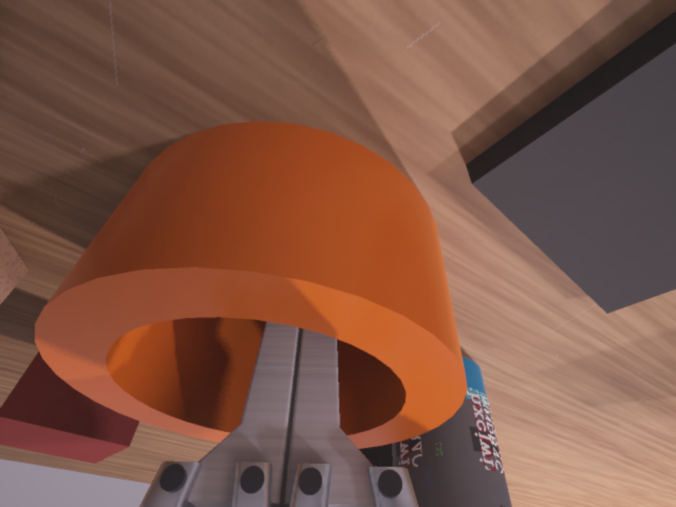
deeper object, the block @ [60, 418] vs the surface at [222, 48]: block @ [60, 418]
camera range to the surface at [593, 323] (centimeters): 14.6
the surface at [95, 199] observed depth (centimeters): 11.1
the surface at [40, 128] distance from viewpoint (centimeters): 9.4
camera-to-surface at [659, 464] distance (centimeters): 28.2
viewer distance to the surface at [146, 212] (centimeters): 7.1
depth reading for the surface at [661, 0] (centimeters): 6.7
